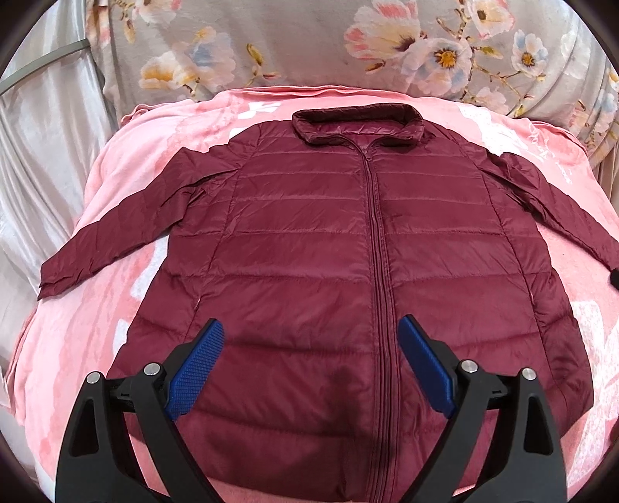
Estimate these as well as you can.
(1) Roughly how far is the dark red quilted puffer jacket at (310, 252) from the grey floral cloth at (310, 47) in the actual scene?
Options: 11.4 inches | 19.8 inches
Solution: 19.8 inches
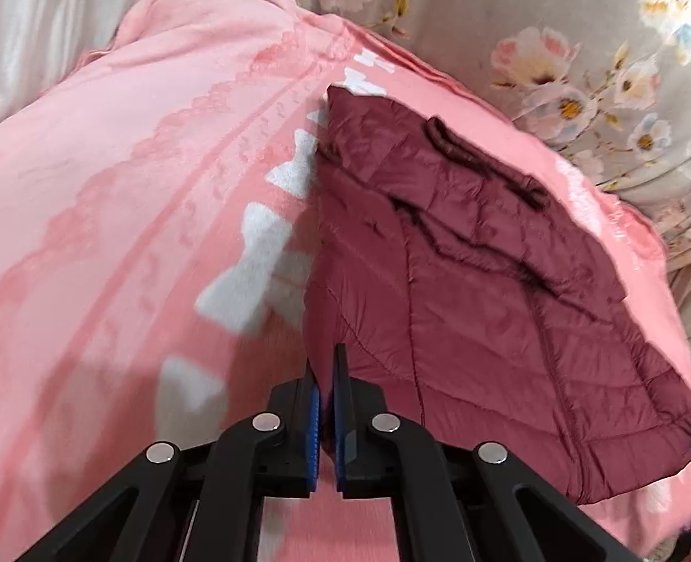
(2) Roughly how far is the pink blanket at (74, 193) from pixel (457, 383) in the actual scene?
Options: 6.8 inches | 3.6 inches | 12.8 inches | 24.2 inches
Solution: 12.8 inches
